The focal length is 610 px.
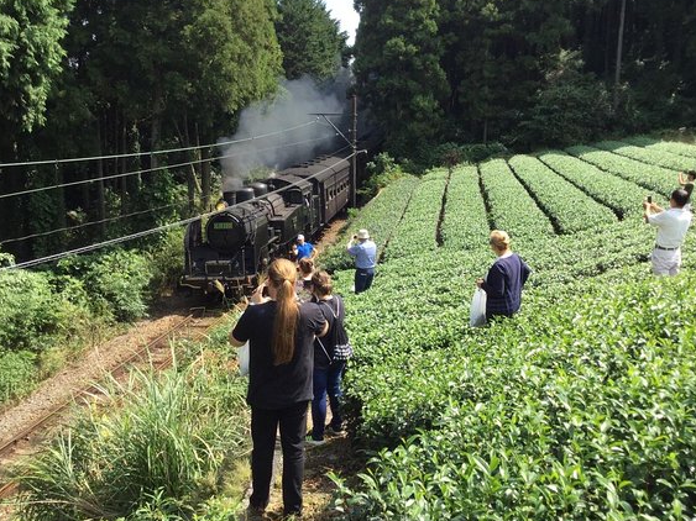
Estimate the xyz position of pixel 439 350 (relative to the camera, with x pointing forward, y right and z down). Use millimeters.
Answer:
(7129, 1075, 1051)

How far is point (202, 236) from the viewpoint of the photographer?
19.8 meters

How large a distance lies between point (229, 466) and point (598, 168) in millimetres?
25465

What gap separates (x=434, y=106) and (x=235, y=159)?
46.2ft

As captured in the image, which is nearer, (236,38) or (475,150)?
(236,38)

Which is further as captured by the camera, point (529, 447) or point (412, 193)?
point (412, 193)

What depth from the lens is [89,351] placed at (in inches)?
642

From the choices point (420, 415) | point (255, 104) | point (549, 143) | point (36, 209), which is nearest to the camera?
point (420, 415)

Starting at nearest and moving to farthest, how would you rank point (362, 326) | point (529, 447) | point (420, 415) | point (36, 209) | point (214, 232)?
point (529, 447), point (420, 415), point (362, 326), point (214, 232), point (36, 209)

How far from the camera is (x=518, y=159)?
116ft

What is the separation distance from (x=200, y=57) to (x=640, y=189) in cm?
1661

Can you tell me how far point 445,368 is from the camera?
5932 mm

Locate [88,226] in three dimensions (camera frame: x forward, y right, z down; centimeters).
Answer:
(2718, -1143, -150)

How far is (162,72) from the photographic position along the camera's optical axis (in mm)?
23781

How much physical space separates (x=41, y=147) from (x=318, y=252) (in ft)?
36.0

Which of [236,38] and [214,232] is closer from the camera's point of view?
[214,232]

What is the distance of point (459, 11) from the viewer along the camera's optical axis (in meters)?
42.5

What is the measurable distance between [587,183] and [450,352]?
18.5 meters

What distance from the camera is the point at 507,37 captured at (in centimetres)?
4346

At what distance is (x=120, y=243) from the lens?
75.4 feet

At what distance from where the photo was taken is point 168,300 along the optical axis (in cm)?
2096

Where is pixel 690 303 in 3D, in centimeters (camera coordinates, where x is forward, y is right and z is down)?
(553, 315, 39)

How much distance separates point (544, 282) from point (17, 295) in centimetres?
1323
